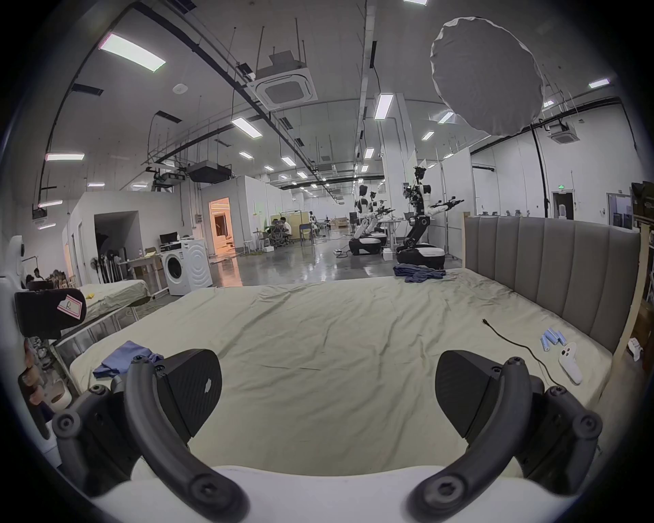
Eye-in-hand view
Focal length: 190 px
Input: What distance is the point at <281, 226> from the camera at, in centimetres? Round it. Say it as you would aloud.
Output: Six hundred ninety-seven centimetres.
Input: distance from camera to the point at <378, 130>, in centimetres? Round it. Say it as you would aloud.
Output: Five hundred sixty-six centimetres.
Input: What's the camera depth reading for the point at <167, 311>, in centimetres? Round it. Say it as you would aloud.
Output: Eighty-six centimetres.
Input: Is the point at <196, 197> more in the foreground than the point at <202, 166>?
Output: No.
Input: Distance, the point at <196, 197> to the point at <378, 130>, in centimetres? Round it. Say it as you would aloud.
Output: Seven hundred fifty-nine centimetres.
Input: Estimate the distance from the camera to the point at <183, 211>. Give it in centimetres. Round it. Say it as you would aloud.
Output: Six hundred thirty-six centimetres.
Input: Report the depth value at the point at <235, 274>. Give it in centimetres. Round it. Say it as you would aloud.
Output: Three hundred ninety-three centimetres.
